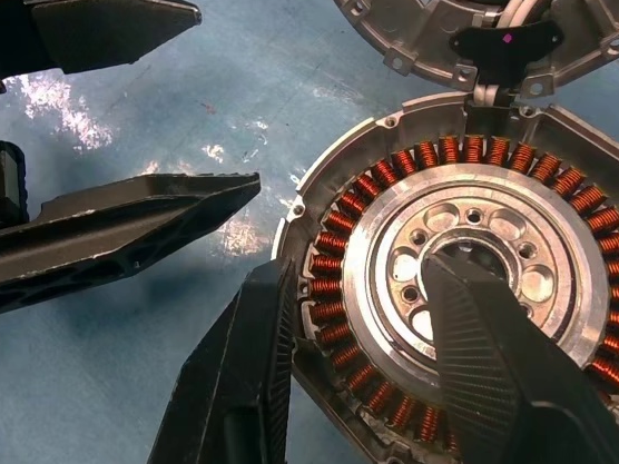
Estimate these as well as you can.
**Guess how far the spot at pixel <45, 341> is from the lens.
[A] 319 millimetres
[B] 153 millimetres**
[B] 153 millimetres

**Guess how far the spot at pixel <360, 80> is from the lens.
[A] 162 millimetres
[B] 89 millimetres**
[A] 162 millimetres

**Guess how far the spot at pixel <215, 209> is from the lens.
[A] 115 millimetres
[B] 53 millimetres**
[A] 115 millimetres

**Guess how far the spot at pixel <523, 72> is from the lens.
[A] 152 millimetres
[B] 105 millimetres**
[B] 105 millimetres

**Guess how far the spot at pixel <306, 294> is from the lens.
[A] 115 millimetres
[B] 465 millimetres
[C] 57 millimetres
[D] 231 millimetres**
[A] 115 millimetres

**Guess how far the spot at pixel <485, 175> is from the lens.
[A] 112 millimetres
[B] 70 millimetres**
[A] 112 millimetres

